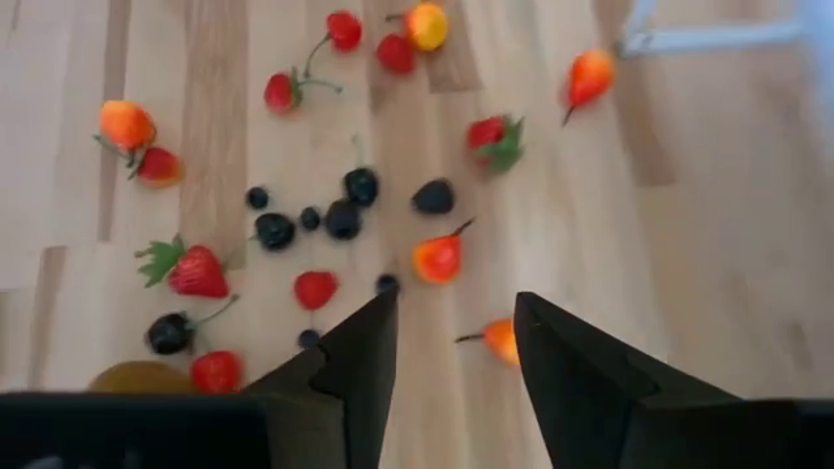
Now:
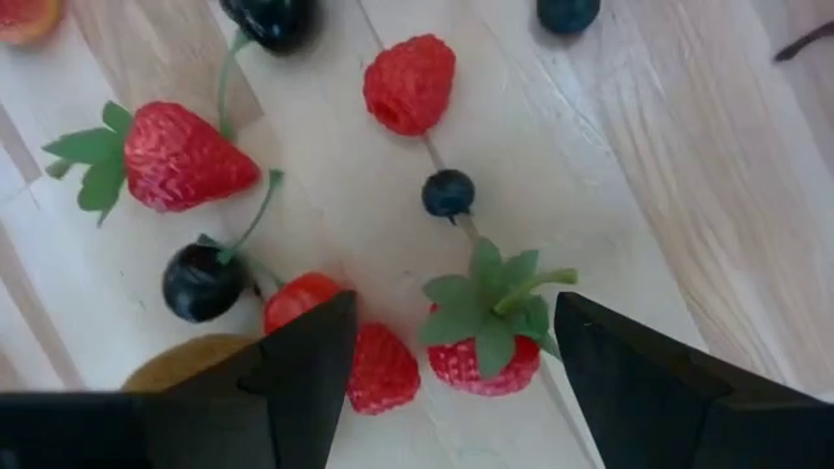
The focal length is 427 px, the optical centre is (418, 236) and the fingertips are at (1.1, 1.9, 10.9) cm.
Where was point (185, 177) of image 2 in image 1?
[196, 283]
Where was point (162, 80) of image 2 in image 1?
[205, 231]
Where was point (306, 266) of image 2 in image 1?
[226, 347]
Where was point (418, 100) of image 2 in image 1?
[314, 297]
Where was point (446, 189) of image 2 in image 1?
[308, 337]
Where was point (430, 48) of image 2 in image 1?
[329, 279]
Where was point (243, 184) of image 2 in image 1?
[218, 295]
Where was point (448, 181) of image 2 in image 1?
[311, 334]
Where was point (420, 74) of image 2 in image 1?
[320, 288]
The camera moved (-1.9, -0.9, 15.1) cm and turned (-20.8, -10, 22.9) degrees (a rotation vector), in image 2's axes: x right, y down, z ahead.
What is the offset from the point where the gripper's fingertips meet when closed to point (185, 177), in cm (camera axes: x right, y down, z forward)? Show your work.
Match in image 1: (196, 283)
Lens distortion: small
Corrected for the turn = (196, 283) rotated by (20.8, 10, -22.9) degrees = (286, 195)
Shift in x = 286 - 185 = 101 px
Pixels from centre = 286 - 418 = -132 px
Depth = (focal length × move right - pixels from centre × move ahead) / shift = (427 × (-1.9) - (-132) × 15.1) / 101 = (-811.3 - (-1993.2)) / 101 = 1181.9 / 101 = 11.7 cm
Right of the camera = (x - centre x) × depth / focal length = (185 - 418) × 11.7 / 427 = -6.4 cm
Down from the camera = (y - centre y) × depth / focal length = (177 - 236) × 11.7 / 427 = -1.6 cm
From the fingertips = (right, down, depth) - fingertips = (-6.4, -1.6, 11.7) - (1.1, 1.9, 10.9) = (-7.5, -3.5, 0.8) cm
Would the fingertips close on that exact spot? no
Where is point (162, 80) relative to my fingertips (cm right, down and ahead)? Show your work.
Match in image 1: (205, 231)
Lens distortion: small
Corrected for the turn = (205, 231) rotated by (20.8, 10, -22.9) degrees = (268, 148)
Shift in x = 268 - 162 = 106 px
Pixels from centre = 268 - 418 = -150 px
Depth = (focal length × move right - pixels from centre × move ahead) / shift = (427 × (-1.9) - (-150) × 15.1) / 106 = (-811.3 - (-2265)) / 106 = 1453.7 / 106 = 13.7 cm
Right of the camera = (x - centre x) × depth / focal length = (162 - 418) × 13.7 / 427 = -8.2 cm
Down from the camera = (y - centre y) × depth / focal length = (80 - 236) × 13.7 / 427 = -5.0 cm
From the fingertips = (right, down, depth) - fingertips = (-8.2, -5.0, 13.7) - (1.1, 1.9, 10.9) = (-9.3, -6.9, 2.8) cm
Would the fingertips close on that exact spot? no
